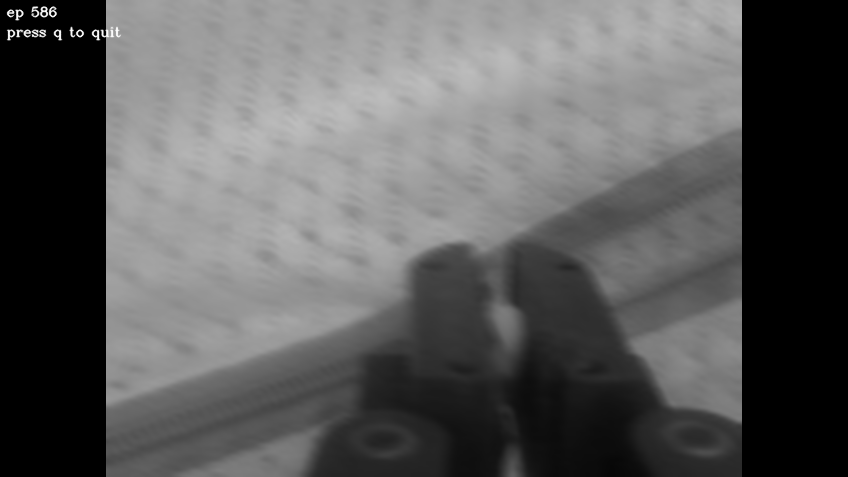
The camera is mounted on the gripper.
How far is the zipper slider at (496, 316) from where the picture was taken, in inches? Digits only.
3.5
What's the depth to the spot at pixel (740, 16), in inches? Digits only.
5.6
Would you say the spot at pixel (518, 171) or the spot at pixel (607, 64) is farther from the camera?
spot at pixel (607, 64)
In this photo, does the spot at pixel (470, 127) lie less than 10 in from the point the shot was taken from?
Yep.
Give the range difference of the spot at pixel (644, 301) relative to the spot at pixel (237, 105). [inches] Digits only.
-0.9
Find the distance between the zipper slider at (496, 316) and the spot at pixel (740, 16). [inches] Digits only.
3.4
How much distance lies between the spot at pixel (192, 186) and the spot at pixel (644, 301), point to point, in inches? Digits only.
2.8
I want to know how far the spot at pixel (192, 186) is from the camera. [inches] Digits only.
4.9
